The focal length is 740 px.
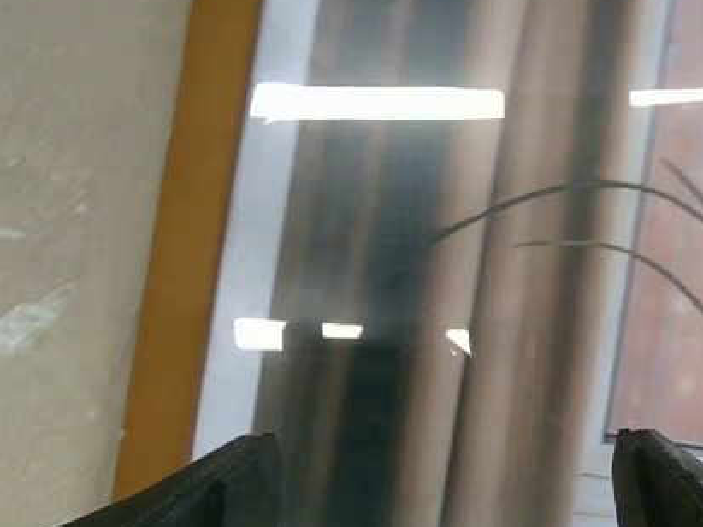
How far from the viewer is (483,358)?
0.879 ft

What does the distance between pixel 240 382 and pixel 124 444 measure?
4.0cm

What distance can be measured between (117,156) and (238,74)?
46 mm

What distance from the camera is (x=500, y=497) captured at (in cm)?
26.2

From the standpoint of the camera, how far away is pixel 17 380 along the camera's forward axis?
9.58 inches

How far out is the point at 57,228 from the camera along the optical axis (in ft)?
0.808

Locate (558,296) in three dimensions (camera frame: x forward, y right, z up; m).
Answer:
(0.268, 0.078, -0.012)

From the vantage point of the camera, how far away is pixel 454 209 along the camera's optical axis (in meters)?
0.271

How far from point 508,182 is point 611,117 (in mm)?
47

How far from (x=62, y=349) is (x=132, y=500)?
14.8cm

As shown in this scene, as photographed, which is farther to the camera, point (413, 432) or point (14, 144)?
point (413, 432)

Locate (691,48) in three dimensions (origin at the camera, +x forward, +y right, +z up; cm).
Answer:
(26.6, 12.9, 8.2)

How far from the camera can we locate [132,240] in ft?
0.824

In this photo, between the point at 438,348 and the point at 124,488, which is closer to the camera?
the point at 124,488

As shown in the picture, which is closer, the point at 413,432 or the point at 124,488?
the point at 124,488

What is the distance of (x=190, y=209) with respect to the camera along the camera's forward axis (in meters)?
0.248

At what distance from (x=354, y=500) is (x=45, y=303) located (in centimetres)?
12.0

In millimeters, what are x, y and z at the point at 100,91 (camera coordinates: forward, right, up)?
(249, -75, 52)

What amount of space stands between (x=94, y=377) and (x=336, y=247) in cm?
8.7

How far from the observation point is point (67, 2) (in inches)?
9.73

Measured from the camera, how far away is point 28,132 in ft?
0.802
